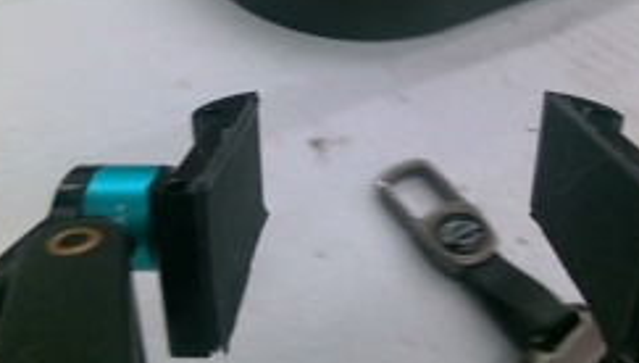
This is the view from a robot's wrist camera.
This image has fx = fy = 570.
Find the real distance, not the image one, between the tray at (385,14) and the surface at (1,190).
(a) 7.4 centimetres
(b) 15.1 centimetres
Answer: b
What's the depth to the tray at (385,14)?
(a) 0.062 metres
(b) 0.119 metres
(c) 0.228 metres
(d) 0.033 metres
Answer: c
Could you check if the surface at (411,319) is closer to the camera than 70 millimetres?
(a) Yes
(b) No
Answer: b
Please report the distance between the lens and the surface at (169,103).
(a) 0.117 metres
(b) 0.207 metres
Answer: b
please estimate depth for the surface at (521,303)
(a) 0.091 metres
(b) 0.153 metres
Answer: b
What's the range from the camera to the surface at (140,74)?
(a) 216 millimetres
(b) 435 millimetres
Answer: a
